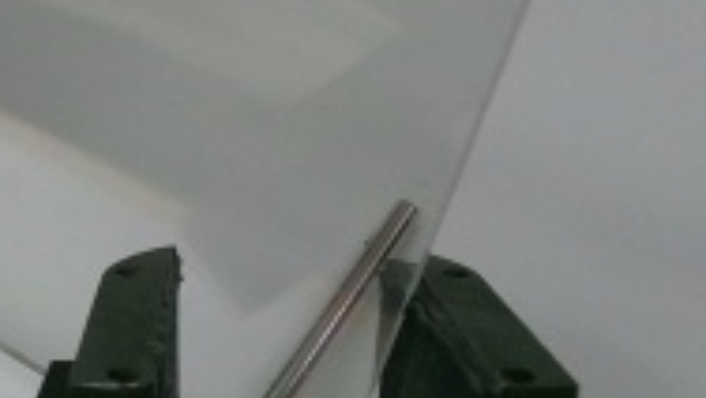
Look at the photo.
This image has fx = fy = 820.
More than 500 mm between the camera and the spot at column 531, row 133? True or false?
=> False.
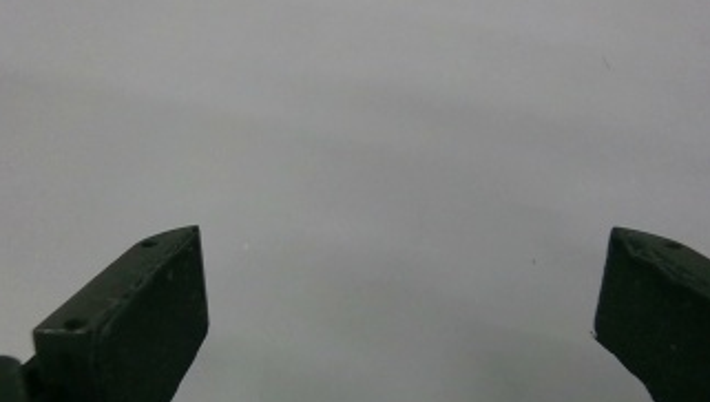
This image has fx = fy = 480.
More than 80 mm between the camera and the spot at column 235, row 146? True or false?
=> True.
